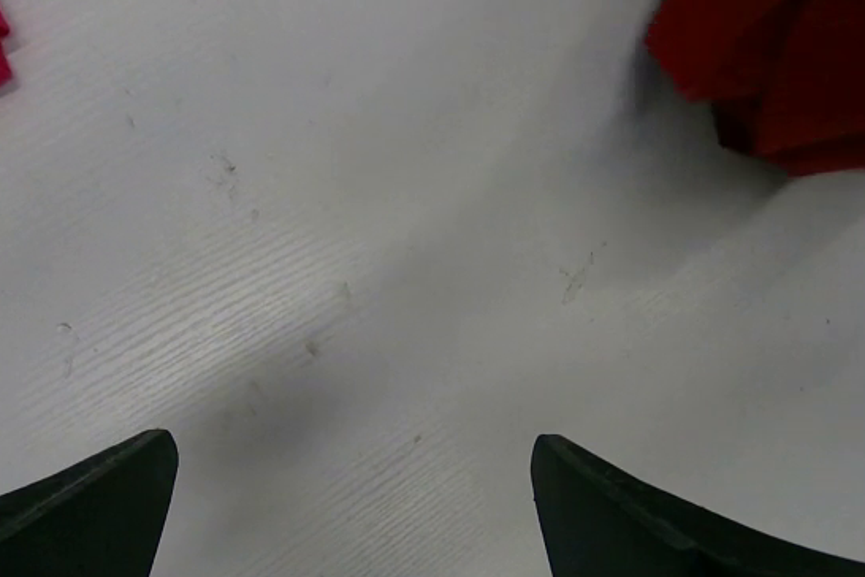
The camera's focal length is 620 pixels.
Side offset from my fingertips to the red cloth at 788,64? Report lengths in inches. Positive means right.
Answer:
6.5
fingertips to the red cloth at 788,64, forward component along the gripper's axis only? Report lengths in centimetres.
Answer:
16.2
